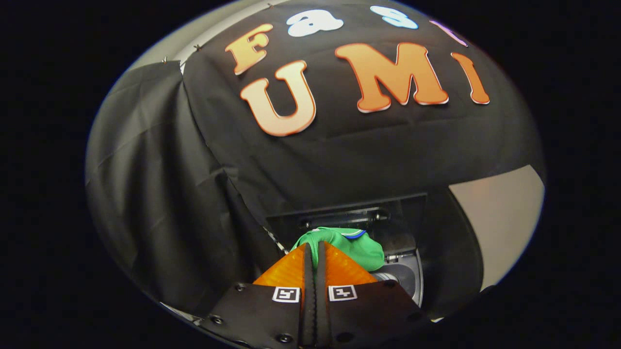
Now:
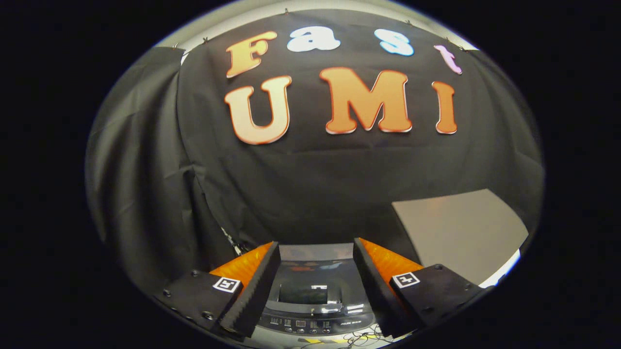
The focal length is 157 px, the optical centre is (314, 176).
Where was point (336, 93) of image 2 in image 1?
[360, 69]
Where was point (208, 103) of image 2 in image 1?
[225, 104]
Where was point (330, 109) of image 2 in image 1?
[358, 87]
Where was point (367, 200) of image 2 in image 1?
[407, 177]
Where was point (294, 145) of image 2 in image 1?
[328, 131]
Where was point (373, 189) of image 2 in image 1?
[413, 165]
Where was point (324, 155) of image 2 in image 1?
[360, 137]
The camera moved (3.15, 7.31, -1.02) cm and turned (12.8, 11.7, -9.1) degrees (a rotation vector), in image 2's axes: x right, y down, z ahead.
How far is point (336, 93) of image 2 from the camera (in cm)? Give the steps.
In image 1: (360, 69)
Lens distortion: too large to triangulate
Depth ≈ 48.9 cm
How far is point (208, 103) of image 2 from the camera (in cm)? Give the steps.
In image 1: (225, 104)
Lens distortion: too large to triangulate
Depth ≈ 52.2 cm
